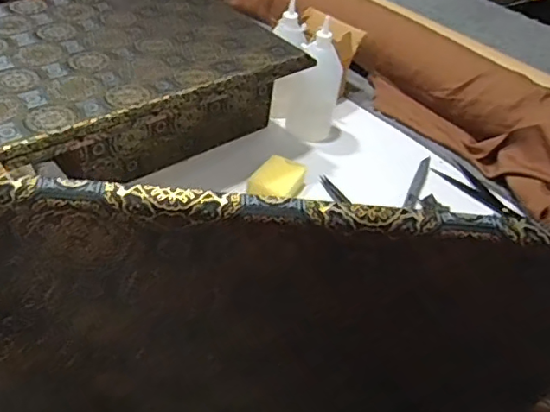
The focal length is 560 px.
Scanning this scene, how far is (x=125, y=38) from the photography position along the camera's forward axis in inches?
29.23

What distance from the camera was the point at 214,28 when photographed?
0.81 m

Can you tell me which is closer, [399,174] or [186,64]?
[186,64]

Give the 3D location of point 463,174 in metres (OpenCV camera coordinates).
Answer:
(0.291, -0.051, 0.889)

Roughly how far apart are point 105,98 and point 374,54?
0.58 meters

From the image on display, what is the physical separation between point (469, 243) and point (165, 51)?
0.56m

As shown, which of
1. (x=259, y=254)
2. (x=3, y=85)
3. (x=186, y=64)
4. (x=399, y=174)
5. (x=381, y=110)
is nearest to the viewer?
(x=259, y=254)

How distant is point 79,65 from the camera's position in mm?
683

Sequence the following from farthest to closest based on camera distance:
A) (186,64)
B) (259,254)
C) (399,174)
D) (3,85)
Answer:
(399,174)
(186,64)
(3,85)
(259,254)

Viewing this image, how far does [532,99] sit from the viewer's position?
87.1 cm

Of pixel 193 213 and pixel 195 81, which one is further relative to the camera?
pixel 195 81

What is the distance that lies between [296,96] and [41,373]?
0.60m

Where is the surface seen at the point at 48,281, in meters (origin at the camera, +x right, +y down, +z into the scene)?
(-0.130, 0.043, 0.317)

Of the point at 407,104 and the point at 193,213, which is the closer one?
the point at 193,213

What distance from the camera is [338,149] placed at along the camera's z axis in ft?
2.98

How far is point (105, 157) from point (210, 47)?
0.21 m

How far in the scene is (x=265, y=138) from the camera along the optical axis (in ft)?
3.09

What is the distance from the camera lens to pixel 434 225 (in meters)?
0.28

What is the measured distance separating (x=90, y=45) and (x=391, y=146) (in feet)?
1.63

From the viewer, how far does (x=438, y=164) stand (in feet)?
2.97

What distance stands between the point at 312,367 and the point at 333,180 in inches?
17.81

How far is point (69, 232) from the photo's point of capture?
0.920 feet

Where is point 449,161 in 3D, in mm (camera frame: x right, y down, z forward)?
(277, -73, 909)
